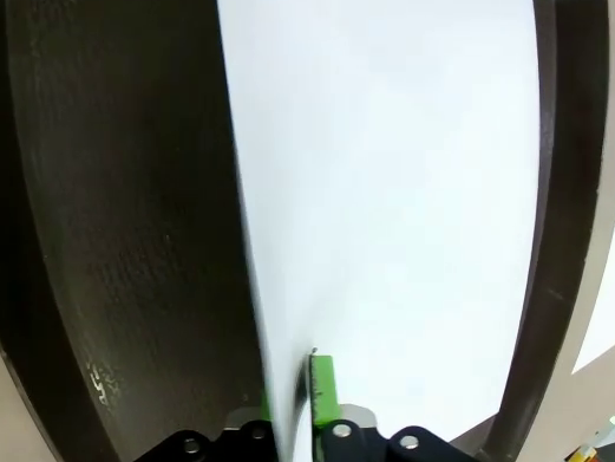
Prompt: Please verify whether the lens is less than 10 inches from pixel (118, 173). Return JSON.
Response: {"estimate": true}

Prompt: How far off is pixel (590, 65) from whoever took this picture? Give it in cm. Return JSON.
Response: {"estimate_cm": 18.0}

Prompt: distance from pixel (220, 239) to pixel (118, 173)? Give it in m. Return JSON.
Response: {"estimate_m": 0.044}

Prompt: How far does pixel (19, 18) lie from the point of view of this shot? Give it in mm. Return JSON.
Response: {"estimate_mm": 101}

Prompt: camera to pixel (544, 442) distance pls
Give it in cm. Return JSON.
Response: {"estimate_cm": 37.3}

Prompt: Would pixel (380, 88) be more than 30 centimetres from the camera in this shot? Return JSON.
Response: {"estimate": false}

